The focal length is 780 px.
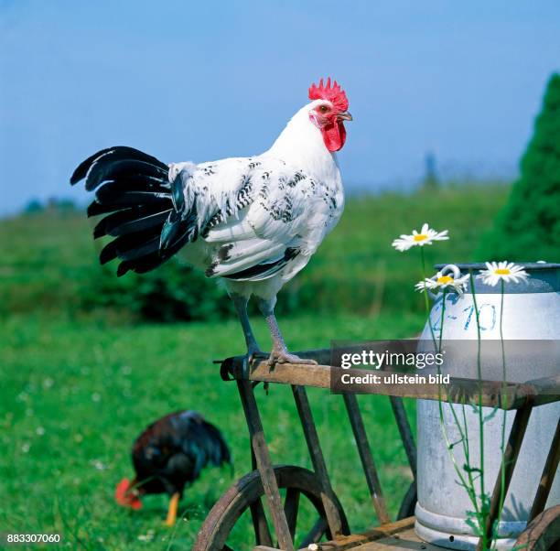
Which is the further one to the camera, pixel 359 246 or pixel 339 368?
pixel 359 246

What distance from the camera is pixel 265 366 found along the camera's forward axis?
101 inches

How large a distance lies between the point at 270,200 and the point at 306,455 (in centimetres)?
286

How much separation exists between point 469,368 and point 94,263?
9.72 meters

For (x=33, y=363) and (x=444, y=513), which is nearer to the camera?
(x=444, y=513)

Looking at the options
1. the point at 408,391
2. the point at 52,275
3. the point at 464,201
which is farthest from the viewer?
the point at 464,201

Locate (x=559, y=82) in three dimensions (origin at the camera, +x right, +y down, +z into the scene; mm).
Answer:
(2132, -1469, 5969)

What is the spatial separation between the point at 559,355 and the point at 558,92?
4186 millimetres

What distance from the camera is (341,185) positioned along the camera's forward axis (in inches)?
109

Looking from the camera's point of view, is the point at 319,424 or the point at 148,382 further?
the point at 148,382

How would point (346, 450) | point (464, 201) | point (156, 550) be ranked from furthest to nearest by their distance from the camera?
point (464, 201) → point (346, 450) → point (156, 550)

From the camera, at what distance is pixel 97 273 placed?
36.7ft

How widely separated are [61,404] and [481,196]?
10.9 m

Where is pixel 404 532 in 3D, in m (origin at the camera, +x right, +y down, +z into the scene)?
(0.45, 0.93, 2.82)

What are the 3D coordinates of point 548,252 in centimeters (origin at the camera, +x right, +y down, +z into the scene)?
(189, -16, 551)

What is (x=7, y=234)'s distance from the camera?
15.0 m

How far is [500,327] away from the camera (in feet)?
7.47

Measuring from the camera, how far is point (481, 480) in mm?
2094

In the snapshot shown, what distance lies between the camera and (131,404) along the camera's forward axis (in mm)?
6953

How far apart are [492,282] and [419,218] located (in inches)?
495

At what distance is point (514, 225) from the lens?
233 inches

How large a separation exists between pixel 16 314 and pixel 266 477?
32.1 feet

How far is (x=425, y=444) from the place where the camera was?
259 centimetres
